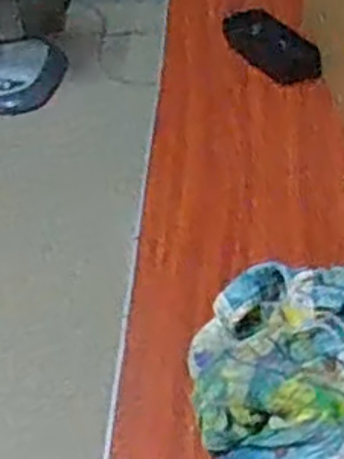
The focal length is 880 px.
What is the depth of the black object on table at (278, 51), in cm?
85.6
